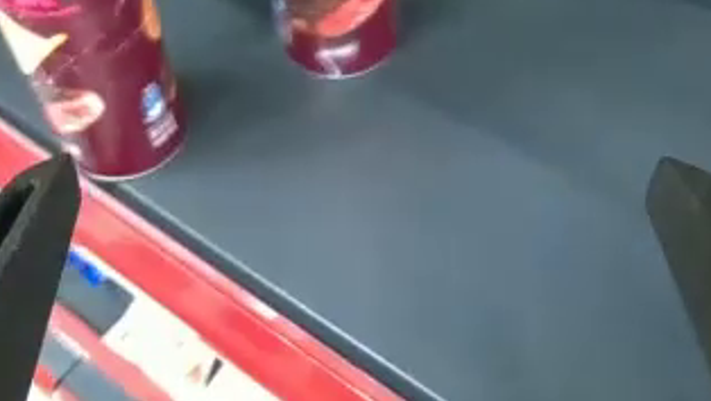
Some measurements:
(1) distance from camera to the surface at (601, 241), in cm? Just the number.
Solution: 33.9
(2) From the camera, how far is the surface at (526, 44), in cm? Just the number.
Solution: 41.5
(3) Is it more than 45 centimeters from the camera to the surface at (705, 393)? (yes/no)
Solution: No
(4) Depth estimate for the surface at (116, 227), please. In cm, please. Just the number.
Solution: 35.3
